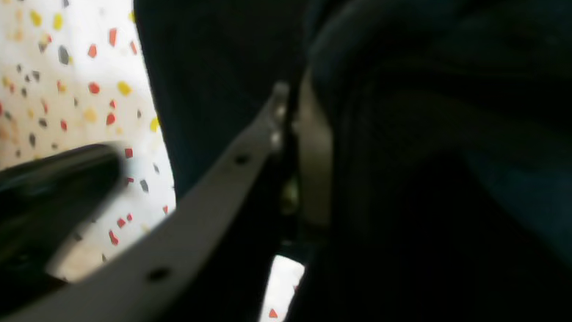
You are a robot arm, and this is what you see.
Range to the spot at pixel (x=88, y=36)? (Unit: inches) Close to 10.7 inches.
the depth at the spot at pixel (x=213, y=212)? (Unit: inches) I'd estimate 2.8 inches.
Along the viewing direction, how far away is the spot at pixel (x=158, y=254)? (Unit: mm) Somewhere near 62 millimeters.
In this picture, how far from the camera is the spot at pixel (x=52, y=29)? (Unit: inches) Estimated at 11.4 inches.
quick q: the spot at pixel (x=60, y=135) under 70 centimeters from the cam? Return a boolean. true
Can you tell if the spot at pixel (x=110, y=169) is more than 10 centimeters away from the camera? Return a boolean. true
